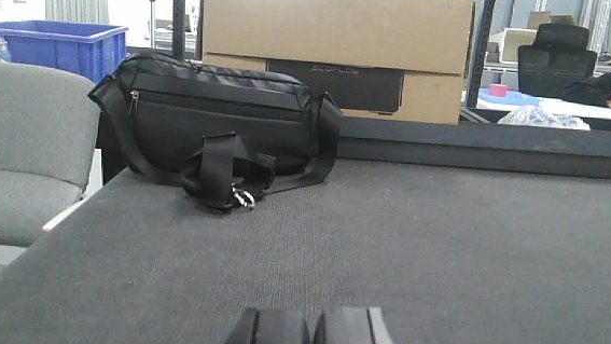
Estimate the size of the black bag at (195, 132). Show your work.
Physical span ≈ 32.1 cm
Edge pixels: (109, 118), (335, 156)
Span in pixels = sqrt((335 - 109)^2 + (156 - 118)^2) = 229 px
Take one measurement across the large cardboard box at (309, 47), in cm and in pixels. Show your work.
Physical span ≈ 44.5 cm
Edge pixels: (201, 38), (465, 61)
Span in pixels = sqrt((465 - 201)^2 + (61 - 38)^2) = 265 px
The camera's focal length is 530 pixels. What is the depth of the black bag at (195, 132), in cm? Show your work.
Distance from the camera = focal length * physical span / span in pixels = 530 * 32.1 / 229 = 74.3 cm
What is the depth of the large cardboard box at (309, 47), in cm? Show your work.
Distance from the camera = focal length * physical span / span in pixels = 530 * 44.5 / 265 = 89.0 cm
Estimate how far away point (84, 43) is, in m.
1.41
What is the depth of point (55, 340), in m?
0.39
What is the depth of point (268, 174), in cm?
69.4
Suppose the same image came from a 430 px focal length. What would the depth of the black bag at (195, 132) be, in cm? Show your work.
Distance from the camera = focal length * physical span / span in pixels = 430 * 32.1 / 229 = 60.3 cm
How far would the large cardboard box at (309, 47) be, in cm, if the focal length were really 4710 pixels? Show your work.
Distance from the camera = focal length * physical span / span in pixels = 4710 * 44.5 / 265 = 790.9 cm
